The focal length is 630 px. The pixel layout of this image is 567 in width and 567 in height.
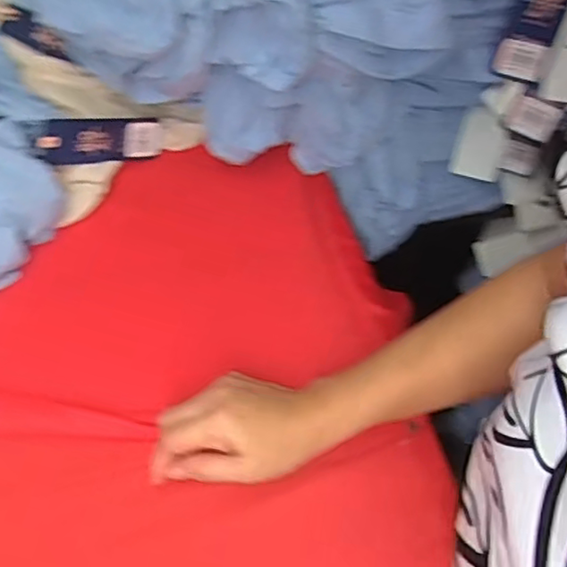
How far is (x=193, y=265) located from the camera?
55.0 centimetres

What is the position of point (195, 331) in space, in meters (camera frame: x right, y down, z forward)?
(-0.074, 0.040, 0.525)

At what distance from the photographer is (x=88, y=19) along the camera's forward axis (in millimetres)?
493

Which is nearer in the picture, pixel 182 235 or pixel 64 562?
pixel 64 562

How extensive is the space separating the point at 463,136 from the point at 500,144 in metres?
0.039

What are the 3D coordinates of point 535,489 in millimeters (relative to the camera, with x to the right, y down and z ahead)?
(112, 92, 292)

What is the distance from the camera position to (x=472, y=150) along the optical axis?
675 millimetres

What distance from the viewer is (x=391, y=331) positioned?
1.794 feet

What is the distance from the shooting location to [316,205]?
0.602 meters

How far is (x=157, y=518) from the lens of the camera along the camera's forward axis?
17.90 inches

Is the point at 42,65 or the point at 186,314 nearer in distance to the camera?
the point at 186,314

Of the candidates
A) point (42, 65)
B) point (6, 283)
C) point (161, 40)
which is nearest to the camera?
point (161, 40)

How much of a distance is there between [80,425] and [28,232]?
0.180 metres

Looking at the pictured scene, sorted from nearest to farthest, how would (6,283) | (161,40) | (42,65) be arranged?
(161,40), (6,283), (42,65)

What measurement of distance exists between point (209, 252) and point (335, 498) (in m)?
0.228

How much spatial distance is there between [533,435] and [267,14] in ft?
1.156

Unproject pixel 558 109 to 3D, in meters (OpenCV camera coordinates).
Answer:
(0.243, -0.154, 0.559)

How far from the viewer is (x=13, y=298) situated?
53.5cm

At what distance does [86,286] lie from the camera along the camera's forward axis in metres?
0.540

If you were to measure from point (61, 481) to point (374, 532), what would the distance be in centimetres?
22.8

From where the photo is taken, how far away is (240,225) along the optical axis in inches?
22.28

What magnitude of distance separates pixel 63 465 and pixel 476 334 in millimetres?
310

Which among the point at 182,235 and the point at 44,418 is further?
the point at 182,235
